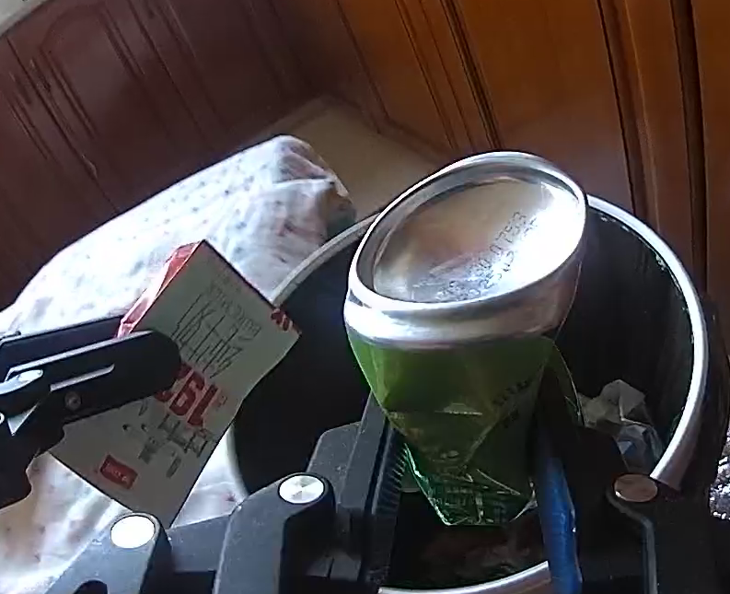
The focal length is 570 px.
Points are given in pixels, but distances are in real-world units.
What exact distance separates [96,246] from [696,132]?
685 mm

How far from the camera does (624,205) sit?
62.0 centimetres

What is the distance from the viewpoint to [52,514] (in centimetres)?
29.1

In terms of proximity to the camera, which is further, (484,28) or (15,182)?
(15,182)

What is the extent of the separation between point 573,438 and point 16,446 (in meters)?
0.12

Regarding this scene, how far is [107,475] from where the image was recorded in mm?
164

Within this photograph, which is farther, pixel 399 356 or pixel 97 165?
pixel 97 165

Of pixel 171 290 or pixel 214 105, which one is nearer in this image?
pixel 171 290

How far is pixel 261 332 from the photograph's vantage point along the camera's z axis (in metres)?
0.19

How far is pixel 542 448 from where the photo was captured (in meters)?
0.09

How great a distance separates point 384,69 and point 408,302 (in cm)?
104.3

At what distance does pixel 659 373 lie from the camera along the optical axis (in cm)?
23.3

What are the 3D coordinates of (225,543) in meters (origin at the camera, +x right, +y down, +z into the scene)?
(-0.021, 0.035, 0.075)

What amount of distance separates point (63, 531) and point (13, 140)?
1482 mm

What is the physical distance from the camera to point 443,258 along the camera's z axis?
4.09 inches

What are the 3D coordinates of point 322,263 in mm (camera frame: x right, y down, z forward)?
(-22, -17, 291)

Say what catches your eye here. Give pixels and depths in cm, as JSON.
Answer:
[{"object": "carton", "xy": [200, 350], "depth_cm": 17.7}, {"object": "crushed green can", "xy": [469, 302], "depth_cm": 9.0}, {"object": "bin", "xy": [703, 340], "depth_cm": 16.9}]

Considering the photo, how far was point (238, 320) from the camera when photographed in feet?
0.60
